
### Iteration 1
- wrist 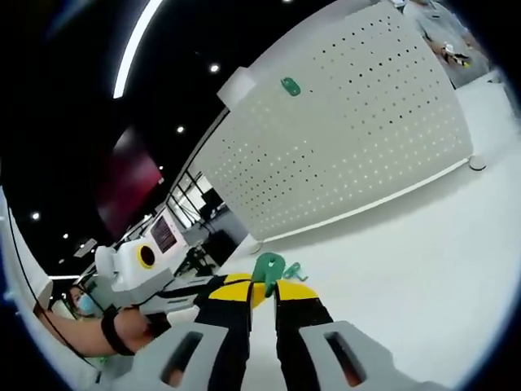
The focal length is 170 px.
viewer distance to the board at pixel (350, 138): 29.2 centimeters
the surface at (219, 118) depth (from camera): 375.6 centimeters

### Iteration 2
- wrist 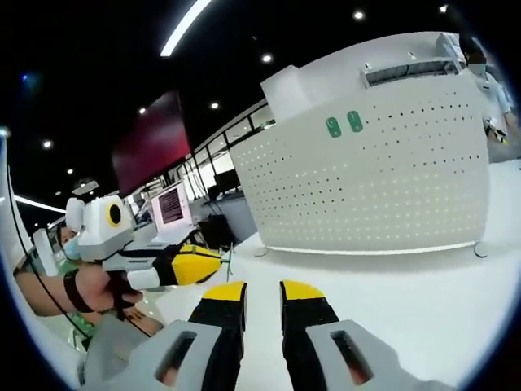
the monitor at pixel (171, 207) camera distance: 81.3 centimeters
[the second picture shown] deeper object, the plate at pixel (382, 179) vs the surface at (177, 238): The surface at (177, 238)
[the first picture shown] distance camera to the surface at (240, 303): 7.6 centimeters
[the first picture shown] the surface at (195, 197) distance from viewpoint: 525.1 centimeters
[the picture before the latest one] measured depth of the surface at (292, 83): 28.1 centimeters
